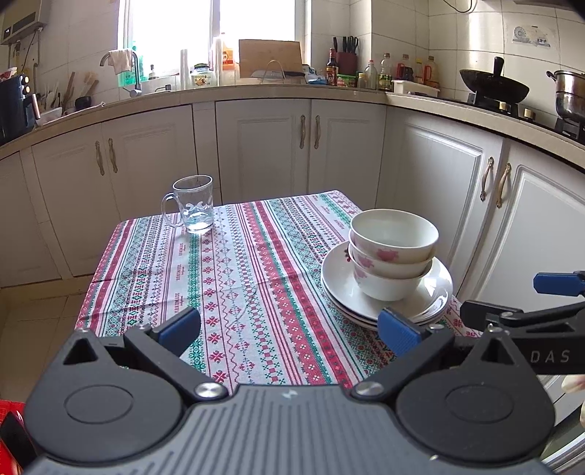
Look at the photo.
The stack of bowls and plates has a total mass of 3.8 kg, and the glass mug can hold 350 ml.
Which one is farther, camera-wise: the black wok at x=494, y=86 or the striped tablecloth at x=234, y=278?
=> black wok
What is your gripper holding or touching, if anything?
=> The gripper isn't holding anything.
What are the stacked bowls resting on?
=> White plates
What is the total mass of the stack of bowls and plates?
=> The stack of bowls and plates has a total mass of 3.8 kg.
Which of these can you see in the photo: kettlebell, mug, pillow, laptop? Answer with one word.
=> Mug
